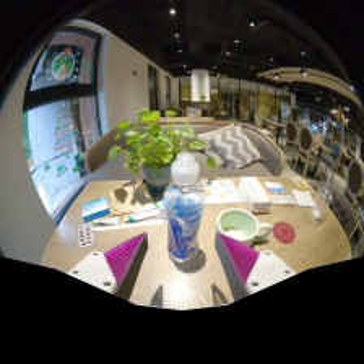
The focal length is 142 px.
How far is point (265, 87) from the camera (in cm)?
437.2
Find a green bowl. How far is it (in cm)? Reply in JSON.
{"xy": [239, 224], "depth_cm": 34.5}
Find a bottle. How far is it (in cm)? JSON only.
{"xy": [184, 208], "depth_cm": 20.7}
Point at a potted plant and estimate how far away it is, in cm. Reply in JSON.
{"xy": [155, 152], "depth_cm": 42.7}
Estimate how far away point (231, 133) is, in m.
1.255
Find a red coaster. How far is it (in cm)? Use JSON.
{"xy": [285, 233], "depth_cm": 32.9}
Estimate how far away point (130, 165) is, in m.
0.450
